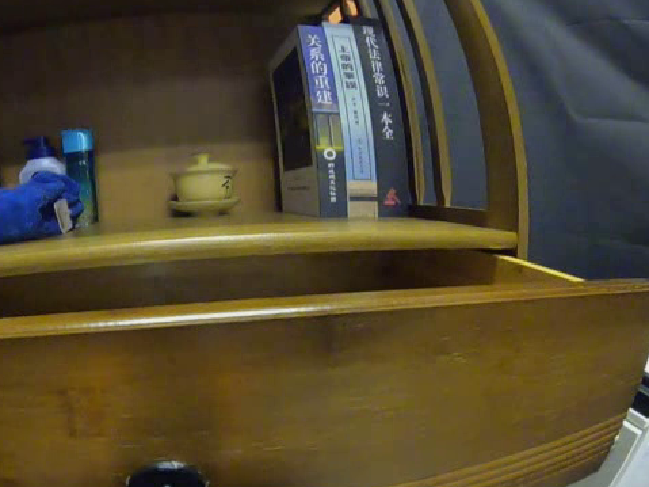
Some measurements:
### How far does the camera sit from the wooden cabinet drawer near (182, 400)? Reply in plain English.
The depth is 5.5 inches.

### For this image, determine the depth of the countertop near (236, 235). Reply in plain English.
Somewhere near 11.6 inches.

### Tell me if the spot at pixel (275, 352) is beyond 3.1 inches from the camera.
yes

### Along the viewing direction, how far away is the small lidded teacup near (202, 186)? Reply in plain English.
Depth: 22.2 inches.

